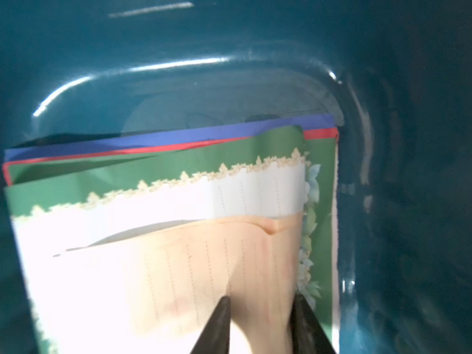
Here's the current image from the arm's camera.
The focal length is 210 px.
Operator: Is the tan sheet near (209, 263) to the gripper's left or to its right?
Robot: Left
